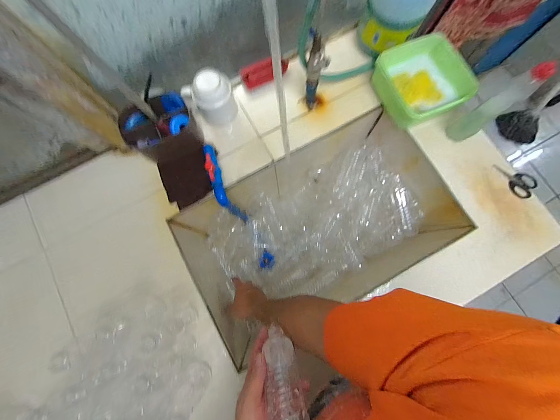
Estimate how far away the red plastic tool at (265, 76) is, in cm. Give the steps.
Edges: (242, 82), (288, 60)
Actual span parallel to the image plane ≈ 13.9 cm
Apparent span = √((288 − 242)² + (82 − 60)²) = 51 px
Focal length ≈ 240 px
Distance = focal length × actual span ÷ apparent span = 240 × 13.9 ÷ 51 = 65.4 cm
